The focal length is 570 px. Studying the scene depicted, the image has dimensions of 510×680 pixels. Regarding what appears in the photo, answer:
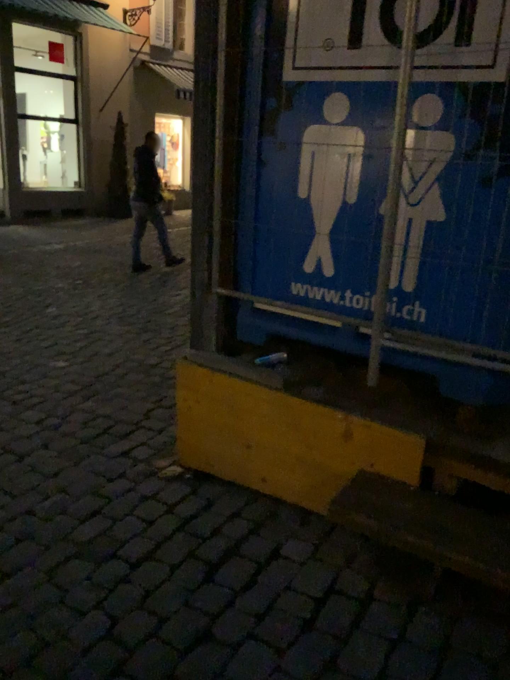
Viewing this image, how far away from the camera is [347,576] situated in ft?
6.12

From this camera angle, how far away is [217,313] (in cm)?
253

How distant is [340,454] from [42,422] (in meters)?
1.73

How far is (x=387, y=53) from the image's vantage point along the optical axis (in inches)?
72.0

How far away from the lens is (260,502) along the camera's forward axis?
2.28 m

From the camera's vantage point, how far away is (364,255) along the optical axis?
6.66 feet

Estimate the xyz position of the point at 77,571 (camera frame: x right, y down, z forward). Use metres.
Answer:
(-0.60, 0.81, 1.94)

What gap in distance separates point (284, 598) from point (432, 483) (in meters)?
0.64

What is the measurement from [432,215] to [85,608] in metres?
1.68

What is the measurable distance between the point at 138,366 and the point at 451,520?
2.59 metres

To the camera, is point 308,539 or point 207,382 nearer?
point 308,539

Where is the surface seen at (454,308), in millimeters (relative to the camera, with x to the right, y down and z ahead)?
(668, -81, 1895)

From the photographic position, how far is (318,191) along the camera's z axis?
2.07 m

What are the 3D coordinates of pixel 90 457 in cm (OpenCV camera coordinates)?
(-77, 59, 268)

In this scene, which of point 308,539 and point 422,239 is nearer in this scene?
point 422,239

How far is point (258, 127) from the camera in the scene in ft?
7.07

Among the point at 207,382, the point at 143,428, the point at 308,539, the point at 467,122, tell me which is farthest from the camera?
the point at 143,428

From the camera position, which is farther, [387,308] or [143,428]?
[143,428]

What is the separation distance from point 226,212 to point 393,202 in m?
0.79

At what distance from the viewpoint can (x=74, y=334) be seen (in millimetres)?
4504

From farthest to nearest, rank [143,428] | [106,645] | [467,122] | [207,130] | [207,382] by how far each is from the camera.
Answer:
1. [143,428]
2. [207,382]
3. [207,130]
4. [467,122]
5. [106,645]

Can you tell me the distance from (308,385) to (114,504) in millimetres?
921

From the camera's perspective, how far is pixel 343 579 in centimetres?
186
